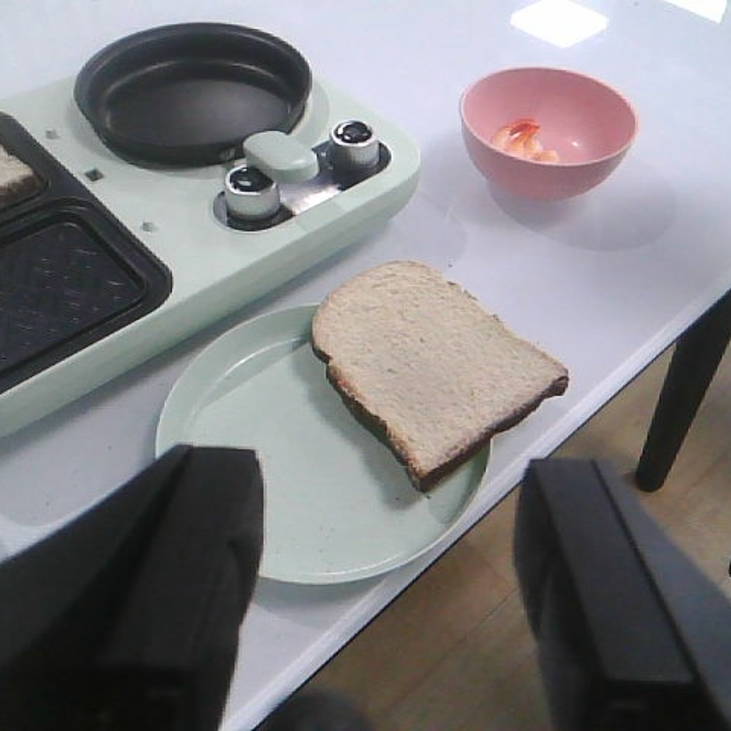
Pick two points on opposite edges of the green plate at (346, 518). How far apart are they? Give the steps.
Physical size ≈ 17.6 cm
Edges: (191, 362), (424, 552)
Size in pixels = √((424 − 191)² + (552 − 362)²) = 301 px
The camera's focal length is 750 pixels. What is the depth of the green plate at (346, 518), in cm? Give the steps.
Distance = focal length × physical size ÷ size in pixels = 750 × 17.6 ÷ 301 = 43.9 cm
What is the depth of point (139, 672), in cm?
7.3
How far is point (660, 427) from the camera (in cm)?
119.4
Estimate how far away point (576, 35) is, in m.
0.77
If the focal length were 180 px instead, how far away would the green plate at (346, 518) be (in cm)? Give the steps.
Distance = focal length × physical size ÷ size in pixels = 180 × 17.6 ÷ 301 = 10.5 cm
